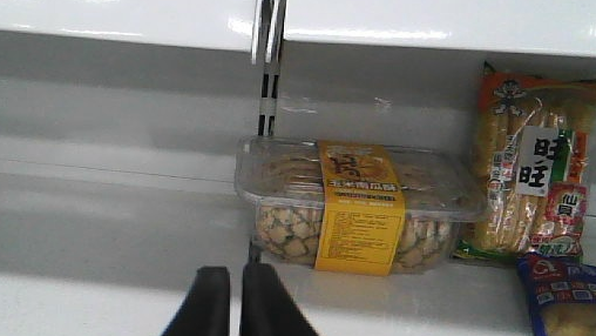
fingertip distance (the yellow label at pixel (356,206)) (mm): 422
